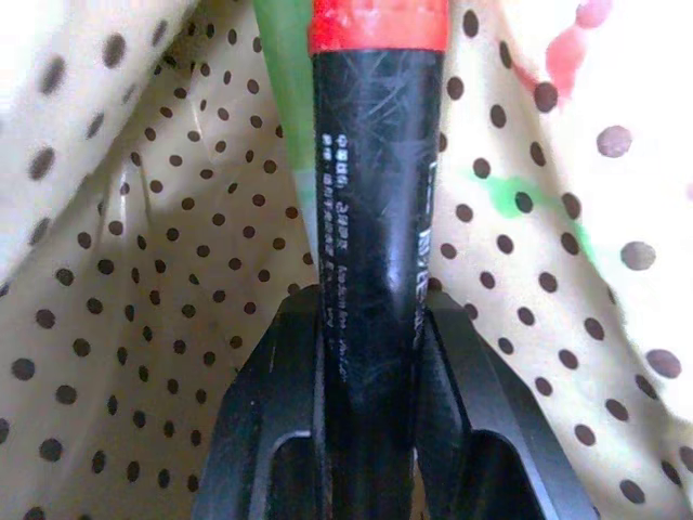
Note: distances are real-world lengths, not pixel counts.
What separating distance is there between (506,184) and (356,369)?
2.01 inches

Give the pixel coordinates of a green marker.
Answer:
[284,88]

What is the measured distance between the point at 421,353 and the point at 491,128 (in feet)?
0.160

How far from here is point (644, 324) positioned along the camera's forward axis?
0.240 feet

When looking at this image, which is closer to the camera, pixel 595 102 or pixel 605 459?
pixel 595 102

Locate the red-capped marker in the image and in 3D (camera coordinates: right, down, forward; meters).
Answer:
(374, 184), at (0.005, -0.011, 0.065)

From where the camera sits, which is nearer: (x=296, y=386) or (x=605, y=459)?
(x=296, y=386)

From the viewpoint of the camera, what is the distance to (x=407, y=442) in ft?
0.266

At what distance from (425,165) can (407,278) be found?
18 millimetres

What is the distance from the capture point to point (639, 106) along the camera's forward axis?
2.53 inches

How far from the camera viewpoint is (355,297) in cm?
6.9

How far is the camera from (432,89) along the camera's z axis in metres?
0.064

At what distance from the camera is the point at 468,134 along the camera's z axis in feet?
0.301

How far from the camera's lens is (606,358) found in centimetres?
8.9

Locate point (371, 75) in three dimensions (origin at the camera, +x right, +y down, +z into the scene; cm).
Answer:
(0.4, -2.6, 6.1)

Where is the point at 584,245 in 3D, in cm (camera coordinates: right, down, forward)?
(4.4, -0.3, 7.6)

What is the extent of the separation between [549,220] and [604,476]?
0.189 feet

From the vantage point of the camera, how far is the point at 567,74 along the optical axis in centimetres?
6.8
